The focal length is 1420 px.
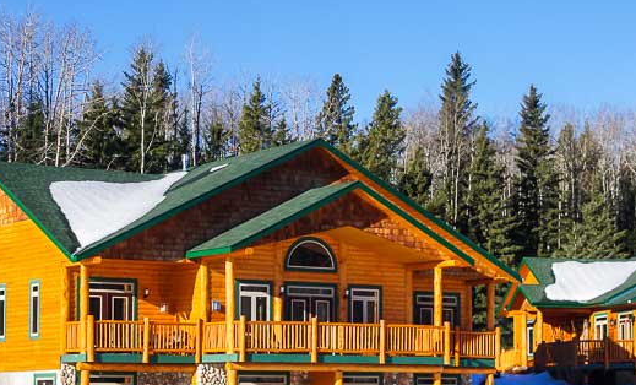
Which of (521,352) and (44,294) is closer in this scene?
(44,294)

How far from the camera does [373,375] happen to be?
114 ft

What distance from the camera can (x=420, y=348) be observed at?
112 feet

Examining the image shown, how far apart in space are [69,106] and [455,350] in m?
37.4

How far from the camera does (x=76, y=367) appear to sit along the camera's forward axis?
31843 millimetres

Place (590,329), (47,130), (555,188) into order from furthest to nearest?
(555,188)
(47,130)
(590,329)

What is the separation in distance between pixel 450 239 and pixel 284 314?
17.5 feet

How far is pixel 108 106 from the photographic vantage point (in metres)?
67.9

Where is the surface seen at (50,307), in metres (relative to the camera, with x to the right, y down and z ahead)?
(-6.20, 2.67, 33.29)

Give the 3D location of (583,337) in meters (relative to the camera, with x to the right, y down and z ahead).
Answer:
(9.48, 5.18, 49.98)

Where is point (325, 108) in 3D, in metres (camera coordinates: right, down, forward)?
(0.42, -4.71, 79.81)

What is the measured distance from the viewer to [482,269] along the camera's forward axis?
36114 millimetres

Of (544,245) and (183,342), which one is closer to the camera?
(183,342)

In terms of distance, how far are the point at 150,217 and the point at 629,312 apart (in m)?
19.9

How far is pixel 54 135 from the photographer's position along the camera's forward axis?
66646 mm

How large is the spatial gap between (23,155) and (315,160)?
2769cm

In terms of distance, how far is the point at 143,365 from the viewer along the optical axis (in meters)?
32.2

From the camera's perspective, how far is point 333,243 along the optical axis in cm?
3483

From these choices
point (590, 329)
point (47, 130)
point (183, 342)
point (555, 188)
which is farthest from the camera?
point (555, 188)

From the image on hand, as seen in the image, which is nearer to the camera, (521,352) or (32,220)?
(32,220)

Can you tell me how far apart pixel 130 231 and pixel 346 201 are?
5119mm

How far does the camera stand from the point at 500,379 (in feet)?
149

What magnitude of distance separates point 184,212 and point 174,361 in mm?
3513
